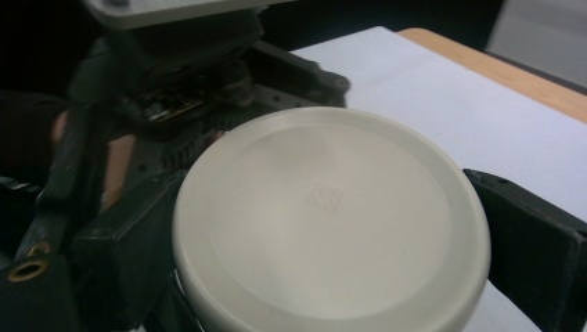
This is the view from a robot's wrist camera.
Q: Could you estimate how far the lid near (326, 208) is from the camera?
(A) 81 mm (B) 56 mm
A: A
Q: From the spot at (190, 202), how far is the lid near (326, 208)?
(A) 35 mm (B) 17 mm
A: A
Q: What depth does the camera see the spot at (218, 24) at?
(A) 91 mm (B) 158 mm (C) 274 mm
A: A
Q: For this image, determine the depth of the spot at (461, 94).
(A) 851 mm (B) 397 mm (C) 86 mm (D) 185 mm
A: B
Q: Tell me how far into the scene the spot at (263, 202) sits, measured from the camera.
(A) 115 mm (B) 39 mm (C) 80 mm (D) 56 mm
A: C
